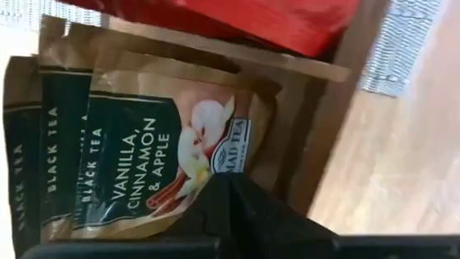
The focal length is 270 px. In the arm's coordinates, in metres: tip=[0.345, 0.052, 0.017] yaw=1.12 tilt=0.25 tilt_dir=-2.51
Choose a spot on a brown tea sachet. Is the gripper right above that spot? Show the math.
Brown tea sachet: pixel (23, 162)
Going straight down, the gripper lands at: (230, 163)
Error right in the picture ≈ -0.061 m
Error up in the picture ≈ 0.015 m
Picture right, in the arm's axes = (cos(yaw), sin(yaw)) = (cos(1.12), sin(1.12)) = (0.436, 0.900)
Picture up, in the arm's axes = (-sin(yaw), cos(yaw)) = (-0.900, 0.436)
Move = error right * picture right + error up * picture up = -0.061 * (0.436, 0.900) + 0.015 * (-0.900, 0.436) = (-0.040, -0.048) m
Target = tip + move = (0.345, 0.052) + (-0.040, -0.048) = (0.305, 0.004) m
Distance to move = sqrt((-0.040)^2 + (-0.048)^2) = 0.062 m
Lined up (within 0.02 m)? 0.062 >= 0.02, so no
